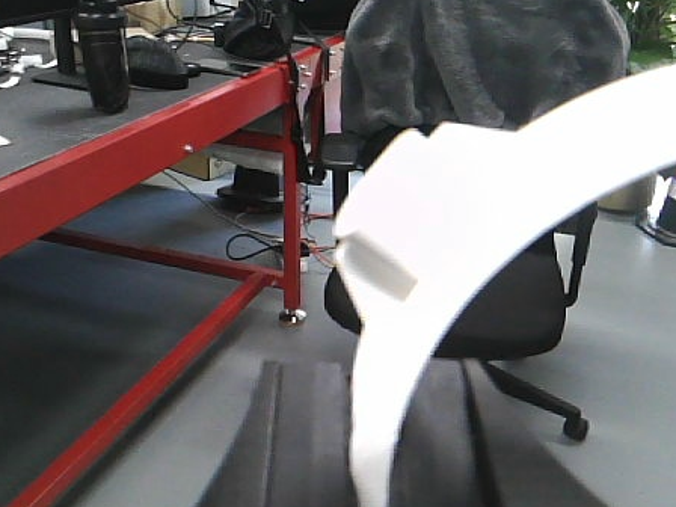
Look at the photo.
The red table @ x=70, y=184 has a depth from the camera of 118 cm.
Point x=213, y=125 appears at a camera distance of 155 cm.
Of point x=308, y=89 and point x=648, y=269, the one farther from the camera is point x=648, y=269.
